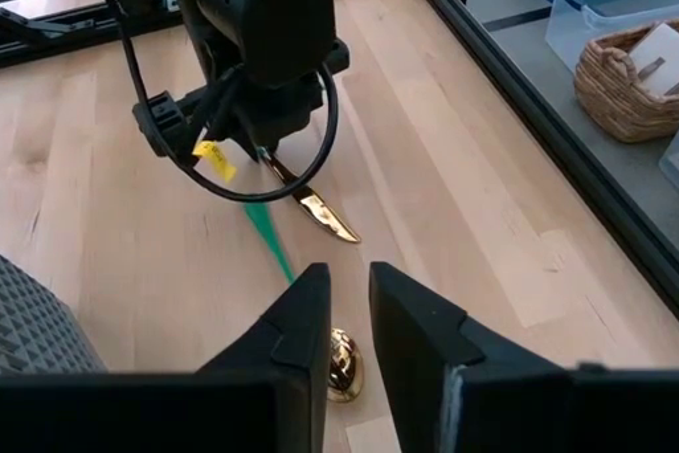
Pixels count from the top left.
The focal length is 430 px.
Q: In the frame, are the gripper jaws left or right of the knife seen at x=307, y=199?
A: right
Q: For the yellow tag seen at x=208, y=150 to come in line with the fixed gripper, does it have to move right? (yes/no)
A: yes
